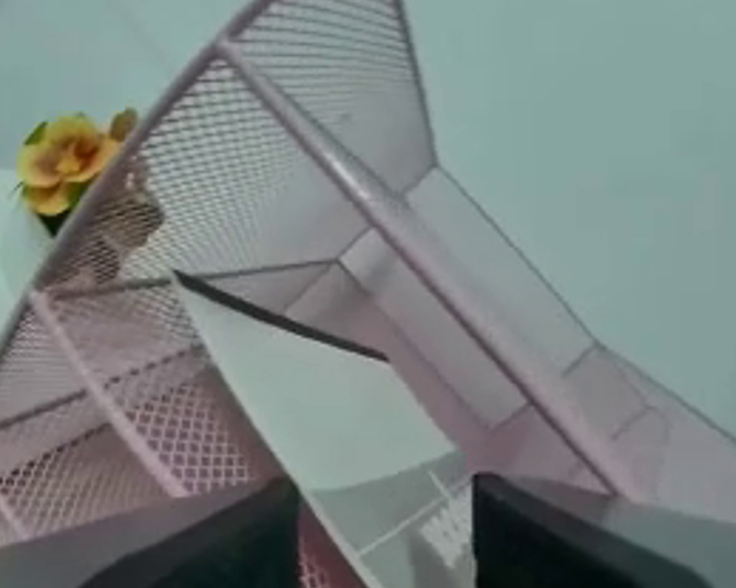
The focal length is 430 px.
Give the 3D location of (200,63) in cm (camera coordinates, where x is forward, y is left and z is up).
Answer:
(8.5, 3.8, 5.1)

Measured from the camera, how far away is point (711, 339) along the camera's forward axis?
1.274 feet

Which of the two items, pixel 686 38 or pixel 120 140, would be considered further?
pixel 686 38

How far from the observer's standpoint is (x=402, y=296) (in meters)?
0.385

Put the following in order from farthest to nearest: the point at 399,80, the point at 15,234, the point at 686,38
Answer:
the point at 686,38, the point at 15,234, the point at 399,80

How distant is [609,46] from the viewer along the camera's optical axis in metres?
0.373

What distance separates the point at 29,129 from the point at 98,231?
0.627 meters

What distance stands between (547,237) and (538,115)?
127mm

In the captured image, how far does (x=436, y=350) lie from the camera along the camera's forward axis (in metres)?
0.384

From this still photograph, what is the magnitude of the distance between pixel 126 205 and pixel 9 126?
673 mm

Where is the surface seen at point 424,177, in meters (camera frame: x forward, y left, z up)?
(0.376, -0.051, 0.106)

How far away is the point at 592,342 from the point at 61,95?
2.388 ft

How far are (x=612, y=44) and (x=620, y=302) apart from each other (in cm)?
27.7

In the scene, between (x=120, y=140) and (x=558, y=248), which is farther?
(x=558, y=248)

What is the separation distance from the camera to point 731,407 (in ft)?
1.283

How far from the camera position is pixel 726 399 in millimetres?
392

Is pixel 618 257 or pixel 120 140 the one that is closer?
pixel 120 140

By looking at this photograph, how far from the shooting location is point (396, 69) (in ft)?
0.518

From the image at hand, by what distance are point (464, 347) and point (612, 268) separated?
183 mm

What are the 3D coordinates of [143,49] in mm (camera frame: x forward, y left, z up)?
(468, 289, 309)

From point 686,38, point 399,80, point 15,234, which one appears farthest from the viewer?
point 686,38

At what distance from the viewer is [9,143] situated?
1.719 ft

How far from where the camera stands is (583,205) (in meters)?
0.400
